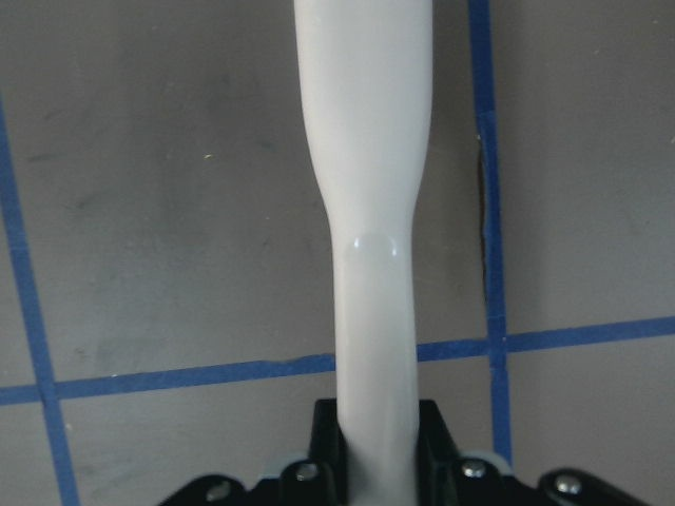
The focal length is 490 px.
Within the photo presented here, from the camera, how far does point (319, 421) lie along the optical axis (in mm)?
143

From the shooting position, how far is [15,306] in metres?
0.252

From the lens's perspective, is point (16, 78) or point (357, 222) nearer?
point (357, 222)

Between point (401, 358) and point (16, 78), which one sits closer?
point (401, 358)

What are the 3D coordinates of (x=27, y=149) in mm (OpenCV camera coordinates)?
(-156, -50, 240)

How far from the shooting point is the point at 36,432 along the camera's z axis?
263 millimetres

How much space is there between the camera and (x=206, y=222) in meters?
0.246

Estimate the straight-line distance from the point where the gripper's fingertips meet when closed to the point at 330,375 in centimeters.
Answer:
10.2

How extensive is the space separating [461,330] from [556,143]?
0.345 feet

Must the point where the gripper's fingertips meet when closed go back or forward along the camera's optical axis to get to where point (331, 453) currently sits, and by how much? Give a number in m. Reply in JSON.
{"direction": "back", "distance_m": 0.036}

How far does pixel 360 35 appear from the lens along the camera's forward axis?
0.486 ft

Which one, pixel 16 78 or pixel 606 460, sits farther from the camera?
pixel 606 460

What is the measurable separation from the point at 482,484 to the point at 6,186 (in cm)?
25.5

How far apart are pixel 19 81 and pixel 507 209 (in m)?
0.247

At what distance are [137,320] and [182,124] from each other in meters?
0.103

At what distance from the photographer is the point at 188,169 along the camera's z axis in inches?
9.52

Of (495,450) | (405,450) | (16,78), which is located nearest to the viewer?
(405,450)

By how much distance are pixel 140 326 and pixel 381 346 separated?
0.526 feet

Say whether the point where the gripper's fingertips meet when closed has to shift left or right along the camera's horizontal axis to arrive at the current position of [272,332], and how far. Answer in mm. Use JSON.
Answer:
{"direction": "left", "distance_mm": 48}

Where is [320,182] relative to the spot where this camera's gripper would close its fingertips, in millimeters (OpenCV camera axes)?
(-19, -82, 1)

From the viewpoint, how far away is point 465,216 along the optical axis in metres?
0.245

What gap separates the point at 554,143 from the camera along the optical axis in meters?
0.240

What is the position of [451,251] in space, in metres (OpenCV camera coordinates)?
(0.055, 0.001, 0.248)

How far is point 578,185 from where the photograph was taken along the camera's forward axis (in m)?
0.244

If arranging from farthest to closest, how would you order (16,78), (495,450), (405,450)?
(495,450)
(16,78)
(405,450)

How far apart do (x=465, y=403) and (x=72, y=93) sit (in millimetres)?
254

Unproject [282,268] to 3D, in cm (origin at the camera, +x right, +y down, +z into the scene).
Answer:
(-3.2, 1.0, 25.0)
